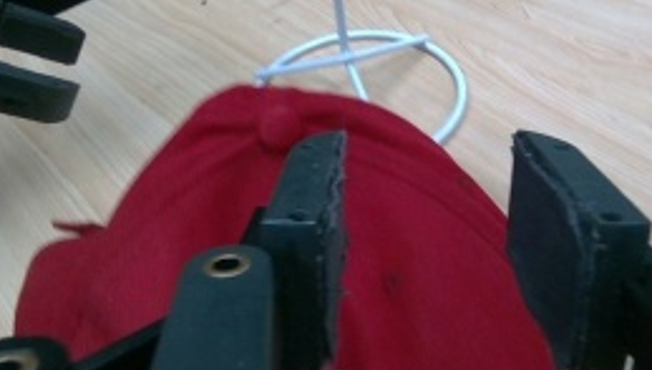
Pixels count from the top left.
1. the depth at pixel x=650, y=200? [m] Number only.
0.253
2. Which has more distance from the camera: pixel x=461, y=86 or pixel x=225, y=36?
pixel x=225, y=36
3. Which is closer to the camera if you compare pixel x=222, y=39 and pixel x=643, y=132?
pixel x=643, y=132
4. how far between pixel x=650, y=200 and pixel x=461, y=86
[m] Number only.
0.122
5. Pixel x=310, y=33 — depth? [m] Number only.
0.395
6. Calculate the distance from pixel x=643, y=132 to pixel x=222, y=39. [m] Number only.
0.291
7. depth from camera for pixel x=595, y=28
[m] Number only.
0.346
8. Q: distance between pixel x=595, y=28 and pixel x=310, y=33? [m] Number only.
0.199
